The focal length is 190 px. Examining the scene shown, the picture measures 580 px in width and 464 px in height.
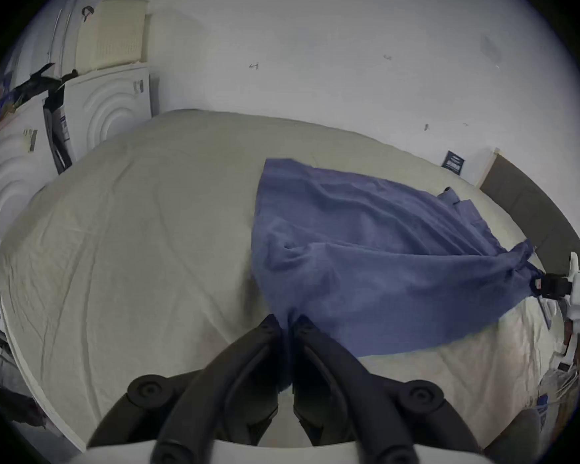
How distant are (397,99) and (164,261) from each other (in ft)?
3.74

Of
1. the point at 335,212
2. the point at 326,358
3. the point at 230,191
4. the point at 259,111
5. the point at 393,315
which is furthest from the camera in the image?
the point at 259,111

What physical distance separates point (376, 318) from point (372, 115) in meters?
1.01

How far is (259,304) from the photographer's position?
166mm

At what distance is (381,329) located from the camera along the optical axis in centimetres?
14.9

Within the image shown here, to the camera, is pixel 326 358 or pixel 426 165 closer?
pixel 326 358

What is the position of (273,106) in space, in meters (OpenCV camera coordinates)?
(-0.086, -0.656, 0.840)

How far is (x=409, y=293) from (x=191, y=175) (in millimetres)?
372

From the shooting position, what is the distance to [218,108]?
2.819 ft

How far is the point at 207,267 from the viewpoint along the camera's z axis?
18.3 centimetres

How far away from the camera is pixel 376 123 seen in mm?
824

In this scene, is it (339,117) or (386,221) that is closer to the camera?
(386,221)

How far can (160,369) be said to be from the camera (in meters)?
0.10

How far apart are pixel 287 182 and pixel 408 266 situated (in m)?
0.20

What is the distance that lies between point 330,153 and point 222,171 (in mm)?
305

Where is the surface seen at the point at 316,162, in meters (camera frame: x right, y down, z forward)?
(0.060, -0.160, 0.412)

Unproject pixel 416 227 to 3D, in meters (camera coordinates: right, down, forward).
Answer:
(0.194, -0.009, 0.248)

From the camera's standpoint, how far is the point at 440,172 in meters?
0.73

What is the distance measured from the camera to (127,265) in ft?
0.53

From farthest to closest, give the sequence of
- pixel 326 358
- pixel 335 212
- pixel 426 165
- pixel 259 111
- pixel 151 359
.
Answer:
pixel 259 111
pixel 426 165
pixel 335 212
pixel 151 359
pixel 326 358

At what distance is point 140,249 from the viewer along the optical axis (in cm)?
18.1

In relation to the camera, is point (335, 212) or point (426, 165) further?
point (426, 165)

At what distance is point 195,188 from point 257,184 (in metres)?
0.10
